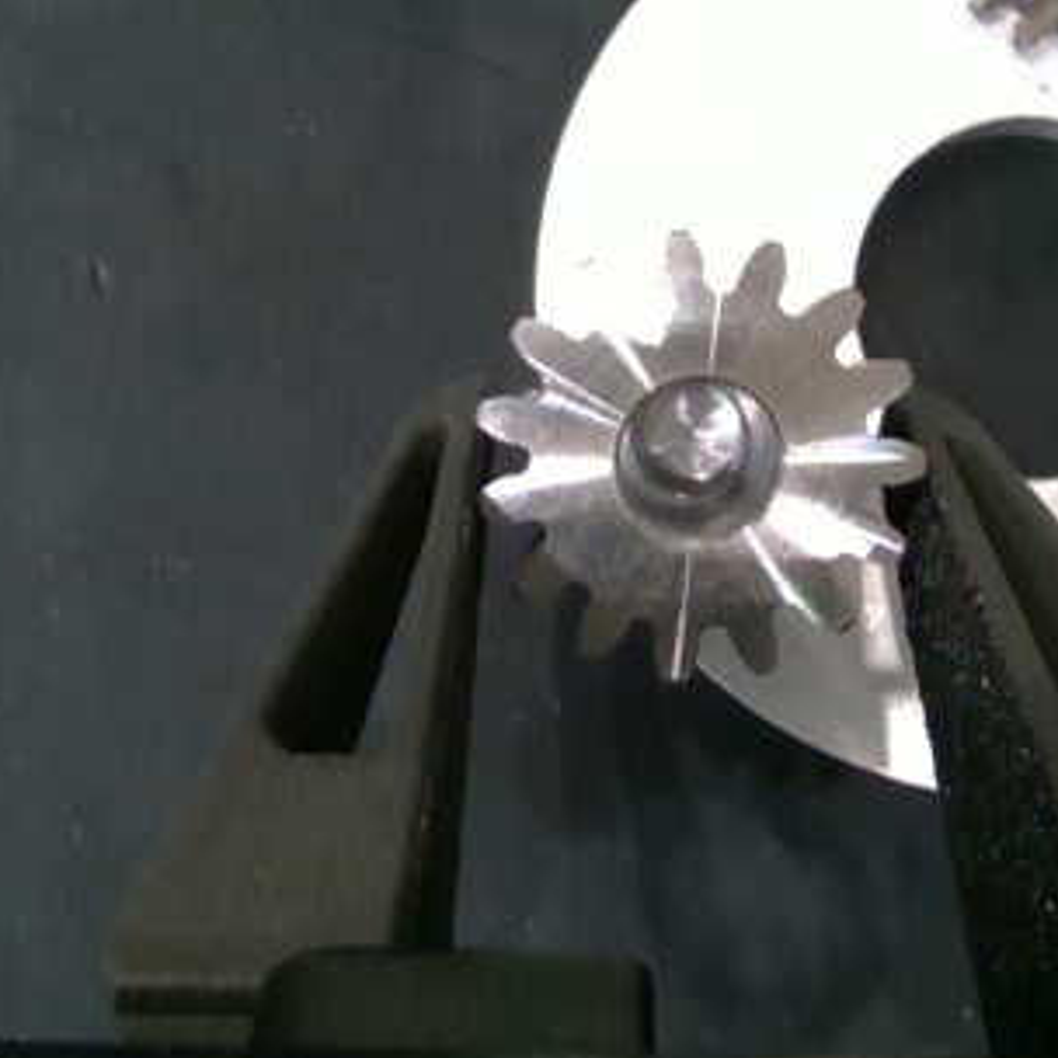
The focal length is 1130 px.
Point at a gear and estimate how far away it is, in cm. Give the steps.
Location: (708, 475)
Endpoints: (524, 565), (887, 359)
Apparent size = sqrt((887 - 524)^2 + (565 - 359)^2) = 417 px
Actual size ≈ 3.9 cm
Distance from the camera = focal length * actual size / apparent size = 1130 * 3.9 / 417 = 10.6 cm
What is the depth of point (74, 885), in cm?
15.8
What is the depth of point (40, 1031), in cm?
15.7
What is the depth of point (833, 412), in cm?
10.6
